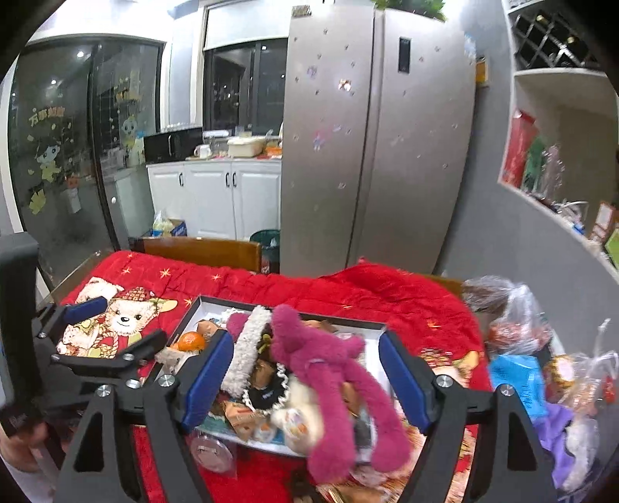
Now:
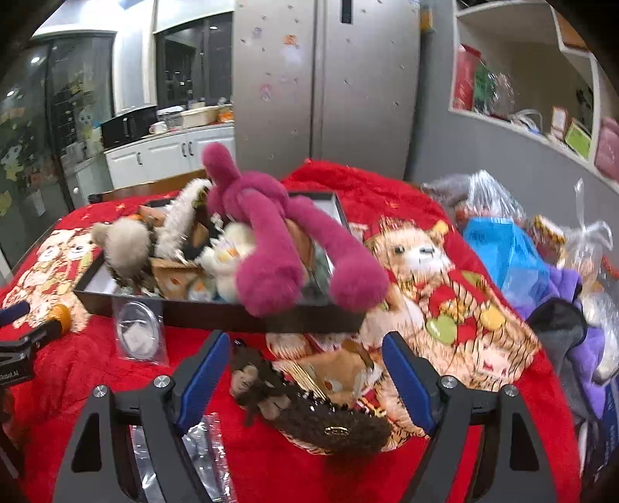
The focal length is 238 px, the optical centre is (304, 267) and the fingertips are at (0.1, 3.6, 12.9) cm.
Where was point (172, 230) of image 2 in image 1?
[238, 371]
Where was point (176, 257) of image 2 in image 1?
[245, 402]
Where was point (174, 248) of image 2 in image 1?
[240, 389]
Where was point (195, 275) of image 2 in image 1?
[262, 419]
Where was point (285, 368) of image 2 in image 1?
[326, 490]
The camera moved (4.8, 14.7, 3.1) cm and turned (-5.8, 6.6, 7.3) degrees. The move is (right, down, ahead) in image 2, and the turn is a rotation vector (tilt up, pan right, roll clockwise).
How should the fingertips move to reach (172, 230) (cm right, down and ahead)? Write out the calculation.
In image 1: (238, 371)
Lens distortion: too large to triangulate
Estimated depth ≈ 22.5 cm
Right of the camera ≈ -14.2 cm
Down from the camera ≈ -4.0 cm
From the fingertips = (right, down, depth) − fingertips = (-14.2, -4.0, 22.5) − (0.1, 3.6, 12.9) = (-14.3, -7.6, 9.6) cm
Would the fingertips close on that exact spot? no
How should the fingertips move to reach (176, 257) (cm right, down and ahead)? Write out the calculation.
In image 1: (245, 402)
Lens distortion: too large to triangulate
Estimated depth ≈ 20.3 cm
Right of the camera ≈ -12.2 cm
Down from the camera ≈ -0.9 cm
From the fingertips = (right, down, depth) − fingertips = (-12.2, -0.9, 20.3) − (0.1, 3.6, 12.9) = (-12.3, -4.5, 7.4) cm
Would the fingertips close on that exact spot? no
